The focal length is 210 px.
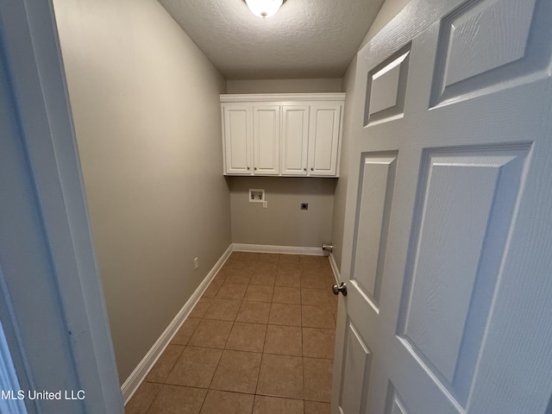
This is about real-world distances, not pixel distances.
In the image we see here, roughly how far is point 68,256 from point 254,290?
7.43 feet

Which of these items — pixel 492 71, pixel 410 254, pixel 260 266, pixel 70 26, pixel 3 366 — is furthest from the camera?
pixel 260 266

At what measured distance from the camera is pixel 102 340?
19.1 inches

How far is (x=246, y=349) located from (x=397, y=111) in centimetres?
188

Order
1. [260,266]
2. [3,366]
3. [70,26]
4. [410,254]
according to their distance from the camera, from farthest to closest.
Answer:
[260,266] > [70,26] > [410,254] > [3,366]

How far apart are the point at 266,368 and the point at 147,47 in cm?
241

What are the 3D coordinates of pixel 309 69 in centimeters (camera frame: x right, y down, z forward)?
(42, -172, 261)

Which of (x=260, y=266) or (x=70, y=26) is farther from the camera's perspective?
(x=260, y=266)

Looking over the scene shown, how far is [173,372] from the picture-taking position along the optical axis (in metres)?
1.49

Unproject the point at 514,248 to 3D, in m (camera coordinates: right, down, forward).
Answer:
(0.40, 0.07, 0.35)

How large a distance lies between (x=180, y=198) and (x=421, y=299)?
72.2 inches

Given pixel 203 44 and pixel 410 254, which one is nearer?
pixel 410 254

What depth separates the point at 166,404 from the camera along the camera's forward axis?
1.29 metres

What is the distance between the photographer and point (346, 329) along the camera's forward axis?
1005 mm

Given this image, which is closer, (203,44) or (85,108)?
(85,108)

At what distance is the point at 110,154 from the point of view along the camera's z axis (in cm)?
115

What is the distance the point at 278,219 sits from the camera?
3.38 metres

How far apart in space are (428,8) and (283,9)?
1.50 m

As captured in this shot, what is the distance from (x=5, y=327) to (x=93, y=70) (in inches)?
49.3

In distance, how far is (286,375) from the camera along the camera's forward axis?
148 centimetres

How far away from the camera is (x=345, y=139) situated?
2600 millimetres

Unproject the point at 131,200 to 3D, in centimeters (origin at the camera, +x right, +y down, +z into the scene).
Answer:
(-91, -4, 131)

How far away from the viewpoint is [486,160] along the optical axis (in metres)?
0.40
